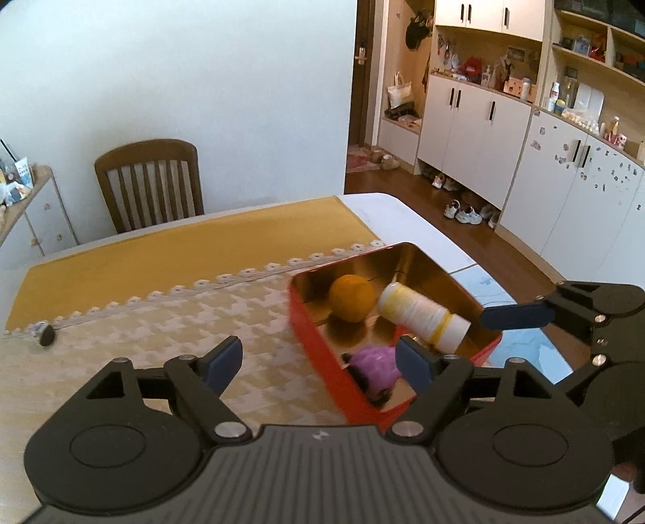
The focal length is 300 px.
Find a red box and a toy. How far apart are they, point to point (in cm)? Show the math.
Red box: at (337, 339), depth: about 34.2 cm
Toy: at (352, 297), depth: about 32.2 cm
Offset in the image plane: about 5.3 cm
Depth offset = 34.2 - 32.2 = 2.0 cm
Total distance = sqrt(offset in the image plane^2 + depth offset^2) = sqrt(5.3^2 + 2.0^2) = 5.7 cm
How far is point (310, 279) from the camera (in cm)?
34.3
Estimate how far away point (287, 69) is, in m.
0.971
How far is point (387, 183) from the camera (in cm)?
245.8
